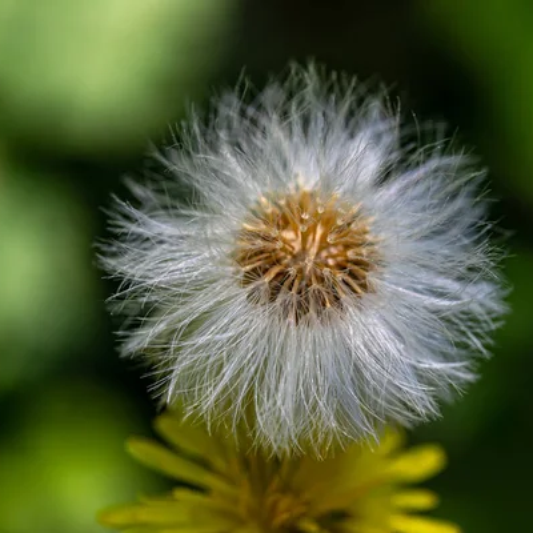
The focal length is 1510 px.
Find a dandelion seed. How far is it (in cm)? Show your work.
Pixel: (307, 267)
Edges: (115, 235), (503, 295)
Apparent size = √((503 − 115)² + (295 − 235)²) = 393 px
Actual size ≈ 2.7 cm
Distance from the camera = focal length × actual size ÷ apparent size = 1510 × 2.7 ÷ 393 = 10.4 cm
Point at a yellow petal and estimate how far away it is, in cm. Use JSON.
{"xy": [175, 465], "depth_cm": 10.7}
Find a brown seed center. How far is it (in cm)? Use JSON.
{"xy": [305, 252], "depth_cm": 10.5}
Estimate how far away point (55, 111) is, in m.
0.140
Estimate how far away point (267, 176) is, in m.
0.108
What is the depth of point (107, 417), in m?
0.135
